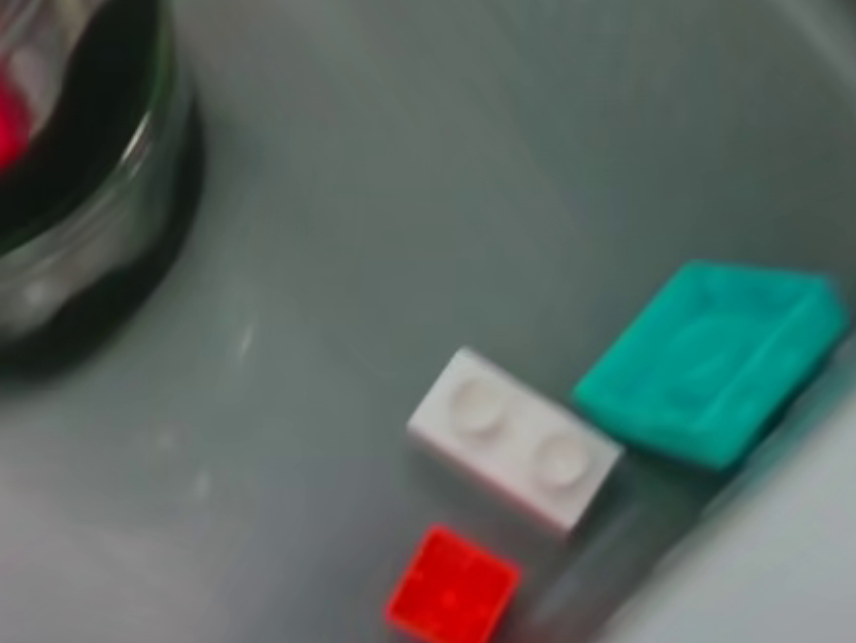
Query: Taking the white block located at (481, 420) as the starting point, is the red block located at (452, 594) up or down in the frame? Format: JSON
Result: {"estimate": "down"}
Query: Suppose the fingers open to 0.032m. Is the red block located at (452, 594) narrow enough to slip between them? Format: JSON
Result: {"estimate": true}
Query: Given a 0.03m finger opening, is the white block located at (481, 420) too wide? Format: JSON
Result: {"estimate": false}
